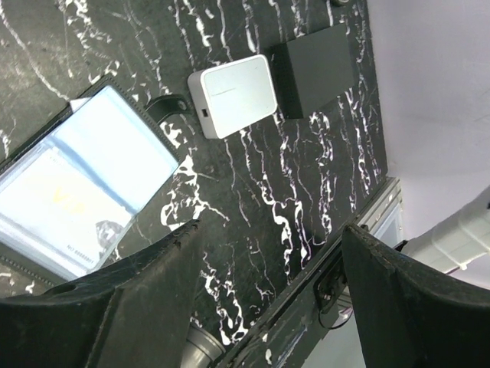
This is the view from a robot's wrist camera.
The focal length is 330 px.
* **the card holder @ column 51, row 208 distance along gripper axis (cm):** 6.0
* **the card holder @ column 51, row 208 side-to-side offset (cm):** left 16.3
